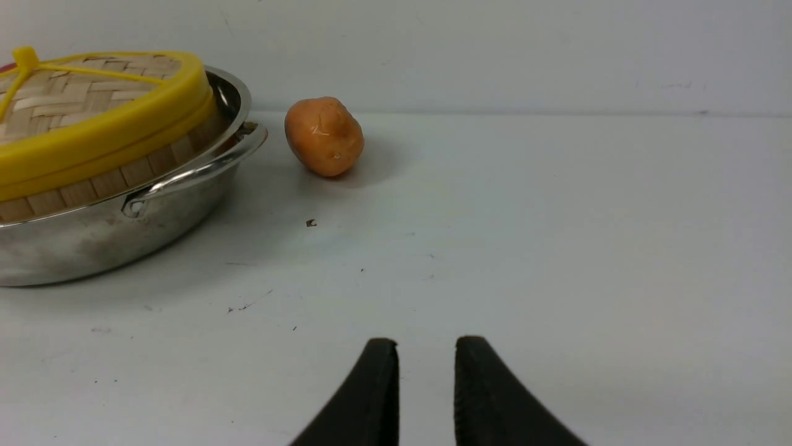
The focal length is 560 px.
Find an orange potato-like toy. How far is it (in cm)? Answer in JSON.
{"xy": [325, 140], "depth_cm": 44.4}
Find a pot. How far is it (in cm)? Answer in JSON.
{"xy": [75, 243], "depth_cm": 34.7}
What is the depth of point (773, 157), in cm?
47.0
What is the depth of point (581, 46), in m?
0.52
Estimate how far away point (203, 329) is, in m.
0.34
